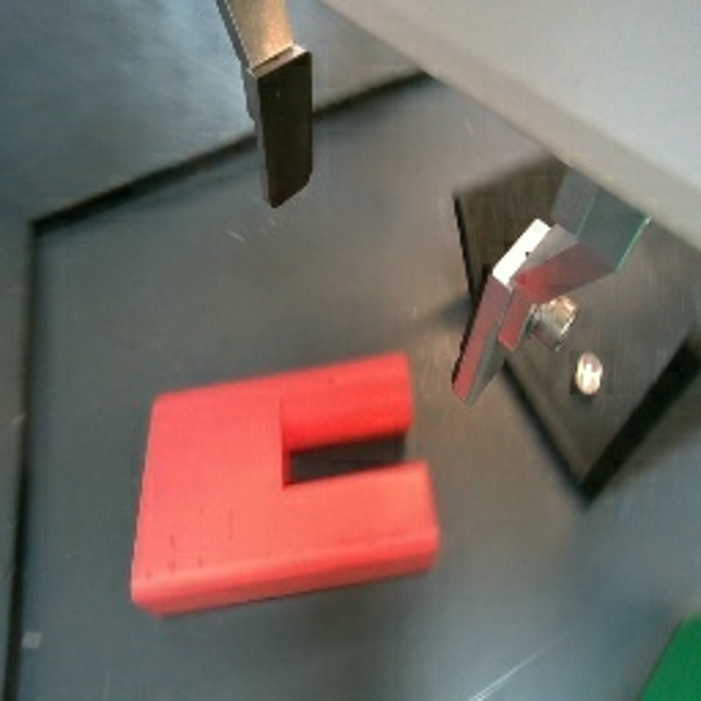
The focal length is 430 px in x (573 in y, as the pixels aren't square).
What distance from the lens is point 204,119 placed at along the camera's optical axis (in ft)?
0.853

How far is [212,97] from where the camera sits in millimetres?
260

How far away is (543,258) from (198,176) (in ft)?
0.732

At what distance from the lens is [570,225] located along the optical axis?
10.1 cm

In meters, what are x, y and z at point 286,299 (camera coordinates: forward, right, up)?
(0.218, -0.029, 0.020)

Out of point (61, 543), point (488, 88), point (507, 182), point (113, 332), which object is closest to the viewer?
point (488, 88)

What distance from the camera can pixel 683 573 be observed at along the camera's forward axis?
15.0 cm

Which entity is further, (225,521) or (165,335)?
(165,335)

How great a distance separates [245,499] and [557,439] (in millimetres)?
121

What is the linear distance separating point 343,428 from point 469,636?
0.229 ft

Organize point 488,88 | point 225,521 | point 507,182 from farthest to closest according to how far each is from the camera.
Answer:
point 507,182
point 225,521
point 488,88

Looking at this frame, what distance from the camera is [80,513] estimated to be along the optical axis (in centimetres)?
17.4

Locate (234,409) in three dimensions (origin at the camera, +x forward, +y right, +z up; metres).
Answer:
(0.164, -0.041, -0.016)

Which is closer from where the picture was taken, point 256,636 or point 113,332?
point 256,636

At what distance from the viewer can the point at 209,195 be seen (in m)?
0.258

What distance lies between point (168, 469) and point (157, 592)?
31 millimetres

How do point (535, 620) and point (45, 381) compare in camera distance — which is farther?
point (45, 381)

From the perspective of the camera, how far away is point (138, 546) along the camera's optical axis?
5.62 inches

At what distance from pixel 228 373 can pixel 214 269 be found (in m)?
0.053

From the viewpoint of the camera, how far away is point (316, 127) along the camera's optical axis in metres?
0.281

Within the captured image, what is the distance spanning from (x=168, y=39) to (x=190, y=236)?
0.092 metres

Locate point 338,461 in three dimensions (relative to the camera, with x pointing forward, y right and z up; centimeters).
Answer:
(17.7, -0.2, -3.3)

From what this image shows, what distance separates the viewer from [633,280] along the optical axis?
200 millimetres
